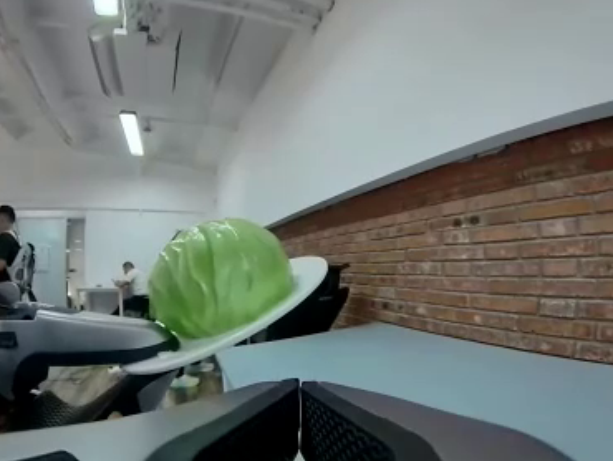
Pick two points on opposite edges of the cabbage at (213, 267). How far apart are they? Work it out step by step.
Real size ≈ 6.2 cm
Endpoints: (199, 224), (234, 328)
Size in pixels = sqrt((234 - 199)^2 + (328 - 224)^2) = 110 px
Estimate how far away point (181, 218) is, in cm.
428.5
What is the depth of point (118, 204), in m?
3.85
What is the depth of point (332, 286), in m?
1.15
